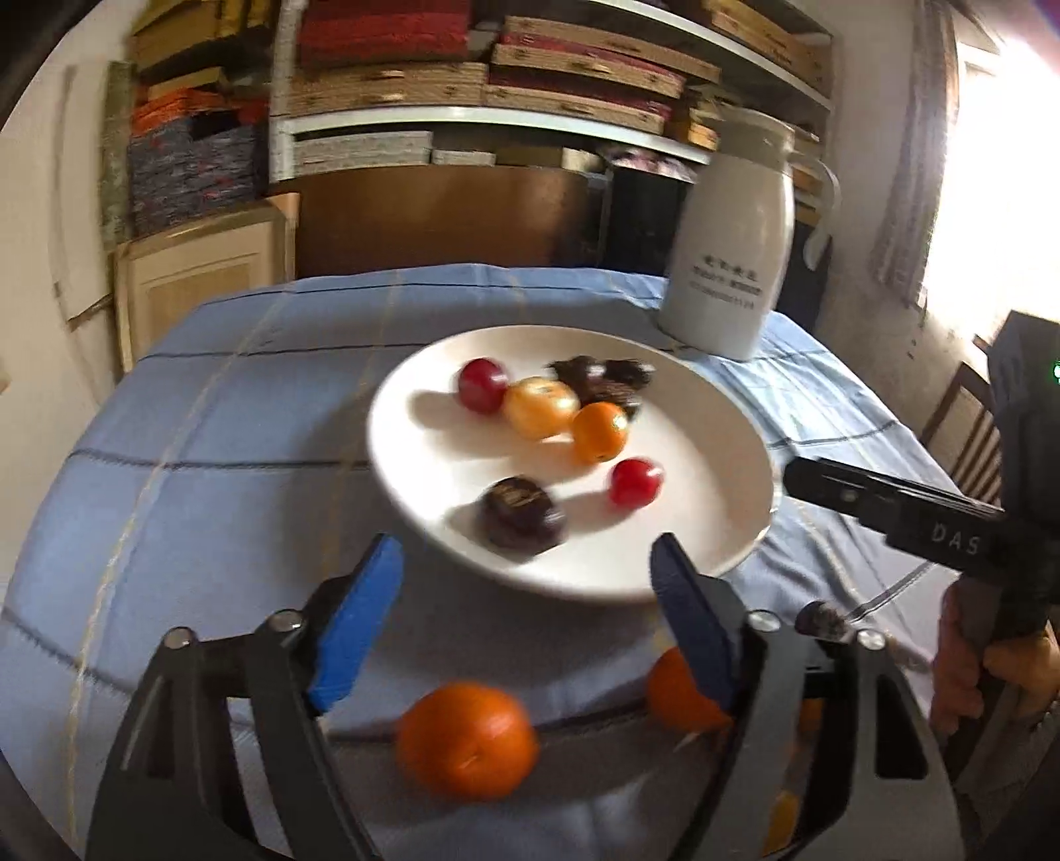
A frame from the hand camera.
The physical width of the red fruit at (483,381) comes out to 3 cm.
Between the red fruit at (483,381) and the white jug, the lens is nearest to the red fruit.
